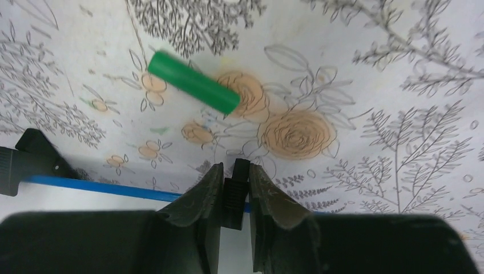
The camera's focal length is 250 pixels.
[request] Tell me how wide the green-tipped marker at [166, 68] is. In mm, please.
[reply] 10 mm
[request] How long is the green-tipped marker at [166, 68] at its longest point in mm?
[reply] 42 mm
